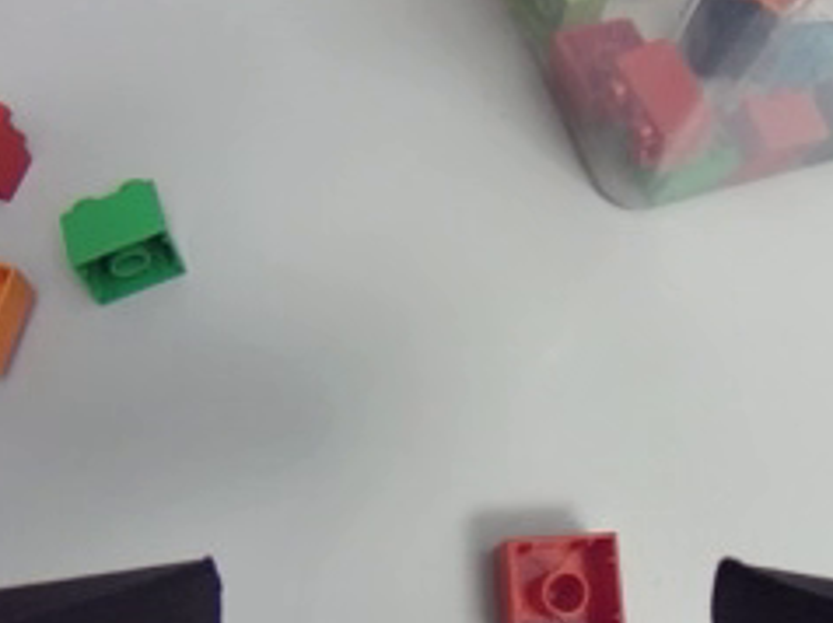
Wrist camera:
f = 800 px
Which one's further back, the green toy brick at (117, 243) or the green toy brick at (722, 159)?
the green toy brick at (722, 159)
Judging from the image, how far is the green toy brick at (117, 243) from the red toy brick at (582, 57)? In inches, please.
6.2 inches
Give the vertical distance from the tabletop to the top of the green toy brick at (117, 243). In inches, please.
1.2 inches
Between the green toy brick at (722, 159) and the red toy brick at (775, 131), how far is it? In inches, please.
0.8 inches
